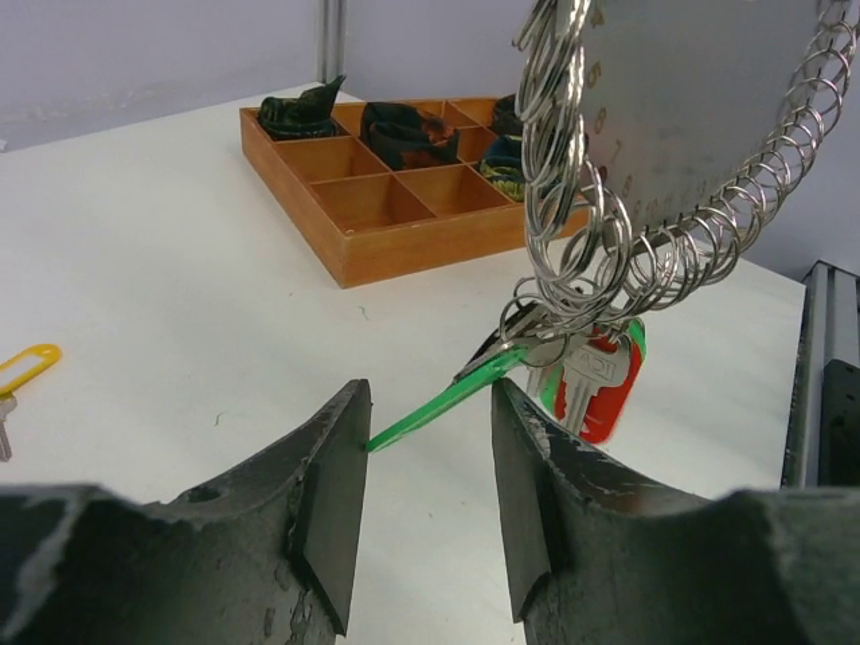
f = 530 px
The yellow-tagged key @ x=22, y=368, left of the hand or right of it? Left
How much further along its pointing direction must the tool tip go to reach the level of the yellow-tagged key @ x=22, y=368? 9.8 cm
